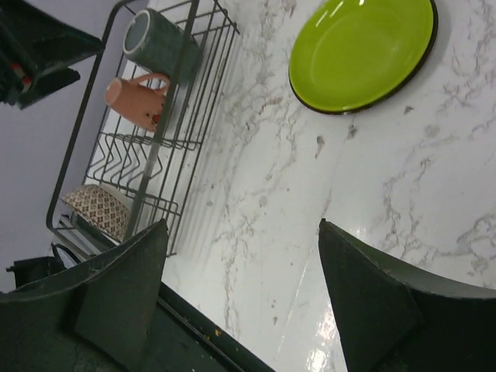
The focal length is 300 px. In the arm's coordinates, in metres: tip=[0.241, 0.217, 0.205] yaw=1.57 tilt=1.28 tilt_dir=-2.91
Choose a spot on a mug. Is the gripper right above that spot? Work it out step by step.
Mug: pixel (136, 102)
Where the gripper would land: (365, 258)
Offset right in the picture: about -0.287 m
Offset up in the picture: about 0.251 m
Picture right, in the arm's axes = (cos(yaw), sin(yaw)) = (cos(1.57), sin(1.57)) = (0.001, 1.000)
Picture up, in the arm's axes = (-sin(yaw), cos(yaw)) = (-1.000, 0.001)
Move = offset right * picture right + offset up * picture up = -0.287 * (0.001, 1.000) + 0.251 * (-1.000, 0.001) = (-0.251, -0.287) m
Target = tip + move = (0.241, 0.217) + (-0.251, -0.287) = (-0.010, -0.070) m
Distance to move = sqrt((-0.251)^2 + (-0.287)^2) = 0.381 m
Lined up (within 0.02 m)? 0.381 >= 0.02, so no
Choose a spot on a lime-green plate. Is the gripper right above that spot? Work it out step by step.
Lime-green plate: pixel (359, 49)
Where the gripper would land: (365, 258)
Offset right in the picture: about 0.030 m
Offset up in the picture: about 0.221 m
Picture right, in the arm's axes = (cos(yaw), sin(yaw)) = (cos(1.57), sin(1.57)) = (0.001, 1.000)
Picture up, in the arm's axes = (-sin(yaw), cos(yaw)) = (-1.000, 0.001)
Move = offset right * picture right + offset up * picture up = 0.030 * (0.001, 1.000) + 0.221 * (-1.000, 0.001) = (-0.221, 0.030) m
Target = tip + move = (0.241, 0.217) + (-0.221, 0.030) = (0.020, 0.247) m
Distance to move = sqrt((-0.221)^2 + 0.030^2) = 0.223 m
Lined up (within 0.02 m)? 0.223 >= 0.02, so no
